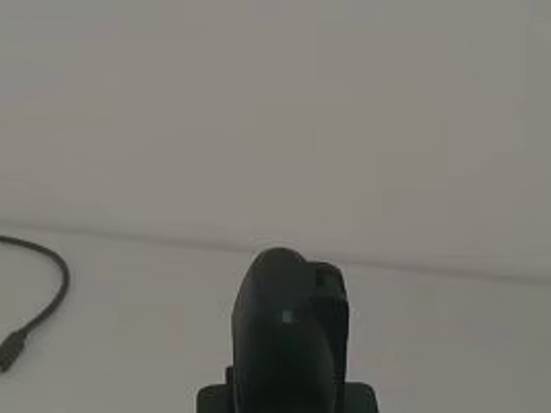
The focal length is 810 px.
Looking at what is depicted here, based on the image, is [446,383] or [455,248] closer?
[446,383]

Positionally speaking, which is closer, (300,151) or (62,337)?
(62,337)

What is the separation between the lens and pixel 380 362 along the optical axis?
0.419 metres

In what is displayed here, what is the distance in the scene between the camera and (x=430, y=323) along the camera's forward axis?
452 millimetres

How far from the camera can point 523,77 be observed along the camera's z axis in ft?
1.560

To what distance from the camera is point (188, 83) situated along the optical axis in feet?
1.637

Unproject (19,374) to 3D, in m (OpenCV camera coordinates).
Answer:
(-0.127, 0.084, 0.395)

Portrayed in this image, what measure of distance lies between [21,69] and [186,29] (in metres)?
0.109

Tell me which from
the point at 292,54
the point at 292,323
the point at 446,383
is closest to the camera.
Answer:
the point at 292,323

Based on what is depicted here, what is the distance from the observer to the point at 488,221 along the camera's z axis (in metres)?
0.519

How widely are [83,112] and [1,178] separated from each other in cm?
8.1

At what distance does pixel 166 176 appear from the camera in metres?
0.530

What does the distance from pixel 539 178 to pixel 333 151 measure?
5.02 inches

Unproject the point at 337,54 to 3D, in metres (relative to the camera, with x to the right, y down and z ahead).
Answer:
(0.036, -0.088, 0.481)

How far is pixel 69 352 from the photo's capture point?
0.412 m

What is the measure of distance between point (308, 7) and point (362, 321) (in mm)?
180

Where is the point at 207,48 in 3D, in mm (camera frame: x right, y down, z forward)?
(-41, -93, 488)

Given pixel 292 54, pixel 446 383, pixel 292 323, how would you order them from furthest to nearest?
1. pixel 292 54
2. pixel 446 383
3. pixel 292 323

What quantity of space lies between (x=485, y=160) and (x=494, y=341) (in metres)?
0.120

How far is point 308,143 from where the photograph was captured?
1.675 feet

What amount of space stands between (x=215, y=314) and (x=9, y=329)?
0.363 feet

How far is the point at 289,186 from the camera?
525mm
